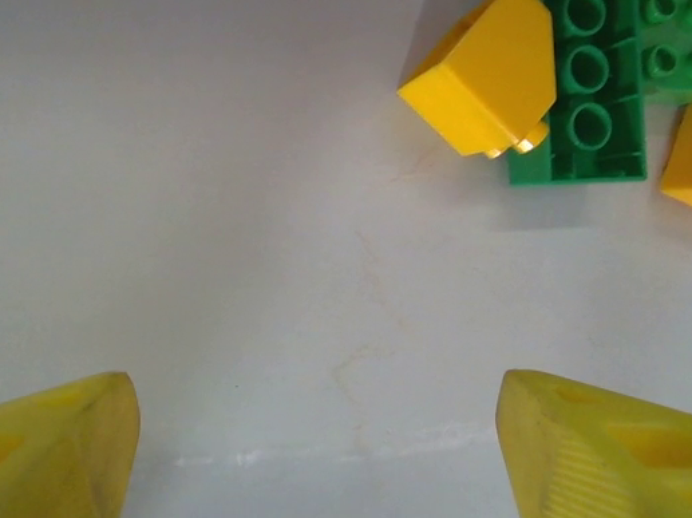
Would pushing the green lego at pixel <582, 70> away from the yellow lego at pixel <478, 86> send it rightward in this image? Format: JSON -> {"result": "yes"}
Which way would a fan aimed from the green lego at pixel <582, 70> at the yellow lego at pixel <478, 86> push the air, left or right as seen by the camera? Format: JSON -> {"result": "left"}
